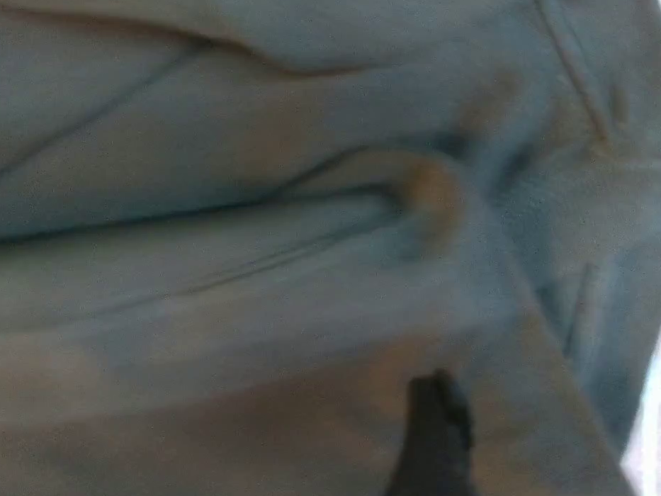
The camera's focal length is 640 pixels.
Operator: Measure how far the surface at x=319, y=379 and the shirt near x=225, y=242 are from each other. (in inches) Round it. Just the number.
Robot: 2
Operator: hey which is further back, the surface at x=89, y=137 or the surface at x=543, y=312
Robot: surface at x=543, y=312
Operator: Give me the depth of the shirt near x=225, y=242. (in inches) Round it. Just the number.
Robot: 7
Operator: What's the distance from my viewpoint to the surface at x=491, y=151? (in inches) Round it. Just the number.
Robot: 7
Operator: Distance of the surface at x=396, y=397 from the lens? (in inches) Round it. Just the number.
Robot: 8
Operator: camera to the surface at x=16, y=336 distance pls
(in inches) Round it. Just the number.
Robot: 7
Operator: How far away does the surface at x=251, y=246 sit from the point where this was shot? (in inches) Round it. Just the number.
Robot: 7
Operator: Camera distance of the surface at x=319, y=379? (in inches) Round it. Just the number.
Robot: 7
